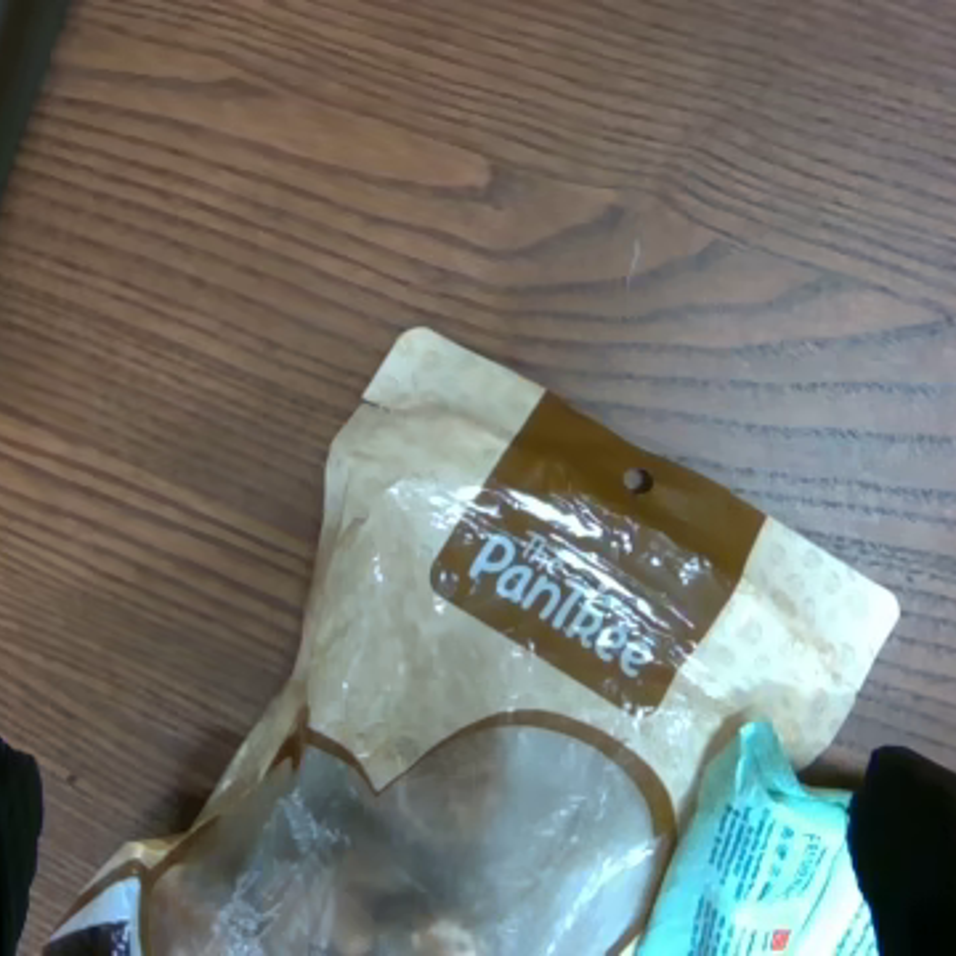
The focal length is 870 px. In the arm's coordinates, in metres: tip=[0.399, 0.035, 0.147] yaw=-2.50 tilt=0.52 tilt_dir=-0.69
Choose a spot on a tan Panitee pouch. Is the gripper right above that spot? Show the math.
Tan Panitee pouch: pixel (572, 612)
Spot straight below the gripper: (497, 633)
Error right in the image: about 0.019 m
Error up in the image: about 0.006 m
Image right, in the arm's axes = (cos(yaw), sin(yaw)) = (cos(-2.50), sin(-2.50)) = (-0.801, -0.598)
Image up, in the arm's axes = (-sin(yaw), cos(yaw)) = (0.598, -0.801)
Move = error right * image right + error up * image up = 0.019 * (-0.801, -0.598) + 0.006 * (0.598, -0.801) = (-0.012, -0.016) m
Goal = tip + move = (0.399, 0.035) + (-0.012, -0.016) = (0.387, 0.019) m
Distance to move = sqrt((-0.012)^2 + (-0.016)^2) = 0.02000 m
Lined up (within 0.02 m)? 0.02000 >= 0.02, so no
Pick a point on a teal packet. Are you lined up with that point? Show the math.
Teal packet: pixel (760, 893)
Spot straight below the gripper: (497, 633)
Error right in the image: about 0.064 m
Error up in the image: about -0.059 m
Image right, in the arm's axes = (cos(yaw), sin(yaw)) = (cos(-2.50), sin(-2.50)) = (-0.801, -0.598)
Image up, in the arm's axes = (-sin(yaw), cos(yaw)) = (0.598, -0.801)
Move = error right * image right + error up * image up = 0.064 * (-0.801, -0.598) + (-0.059) * (0.598, -0.801) = (-0.087, 0.009) m
Goal = tip + move = (0.399, 0.035) + (-0.087, 0.009) = (0.312, 0.044) m
Distance to move = sqrt((-0.087)^2 + 0.009^2) = 0.087 m
Lined up (within 0.02 m)? 0.087 >= 0.02, so no
